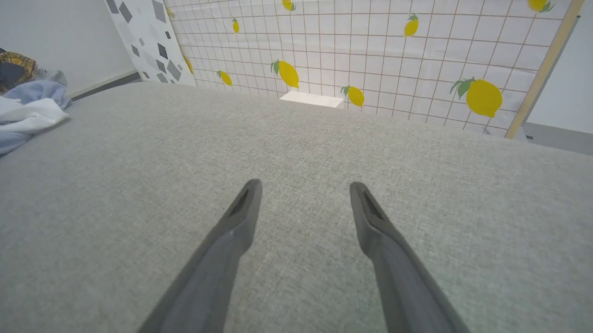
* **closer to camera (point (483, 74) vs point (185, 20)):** Point (483, 74).
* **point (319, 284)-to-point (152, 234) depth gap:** 30 millimetres.
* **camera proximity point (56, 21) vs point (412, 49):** Point (412, 49).
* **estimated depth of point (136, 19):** 1080 millimetres.
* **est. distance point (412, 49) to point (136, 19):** 1266 millimetres.
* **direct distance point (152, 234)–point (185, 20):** 1094 millimetres.
